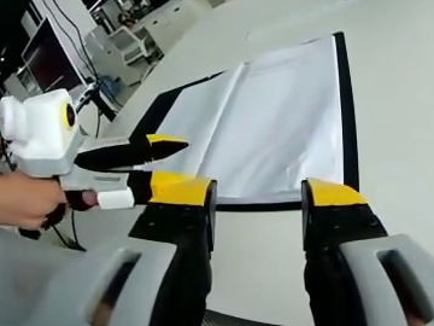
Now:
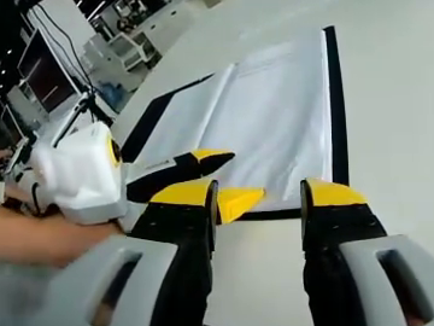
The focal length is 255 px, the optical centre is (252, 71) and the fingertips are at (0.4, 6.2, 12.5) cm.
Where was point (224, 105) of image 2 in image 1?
[235, 103]
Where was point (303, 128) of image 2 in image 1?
[312, 127]
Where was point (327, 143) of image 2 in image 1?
[338, 141]
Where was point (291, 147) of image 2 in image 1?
[300, 144]
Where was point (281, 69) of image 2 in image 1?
[292, 71]
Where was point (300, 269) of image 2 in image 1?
[301, 269]
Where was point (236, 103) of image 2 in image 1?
[247, 101]
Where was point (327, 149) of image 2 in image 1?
[338, 146]
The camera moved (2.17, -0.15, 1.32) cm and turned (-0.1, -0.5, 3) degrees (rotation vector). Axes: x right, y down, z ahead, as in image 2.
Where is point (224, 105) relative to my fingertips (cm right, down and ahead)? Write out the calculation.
Same point in image 1: (235, 103)
Lens distortion: small
With the camera's turn undone = (235, 103) rotated by (0.1, 0.5, -3) degrees = (239, 103)
Disparity in x = 239 - 224 = 15 px
Pixels from centre = 239 - 252 = -13 px
Depth = (focal length × move right - pixels from centre × move ahead) / disparity = (255 × 2.17 - (-13) × 1.32) / 15 = (553.35 - (-17.16)) / 15 = 570.51 / 15 = 38.0 cm
Right of the camera = (x - centre x) × depth / focal length = (224 - 252) × 38.0 / 255 = -4.2 cm
Down from the camera = (y - centre y) × depth / focal length = (105 - 71) × 38.0 / 255 = 5.1 cm
Offset = (right, down, depth) - fingertips = (-4.2, 5.1, 38.0) - (0.4, 6.2, 12.5) = (-4.6, -1.1, 25.5) cm
Between the fingers? no
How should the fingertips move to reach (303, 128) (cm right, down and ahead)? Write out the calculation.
Same point in image 1: (312, 127)
Lens distortion: too large to triangulate
Depth ≈ 25.9 cm
Right of the camera ≈ 5.3 cm
Down from the camera ≈ 5.9 cm
Offset = (right, down, depth) - fingertips = (5.3, 5.9, 25.9) - (0.4, 6.2, 12.5) = (4.9, -0.3, 13.4) cm
Between the fingers? no
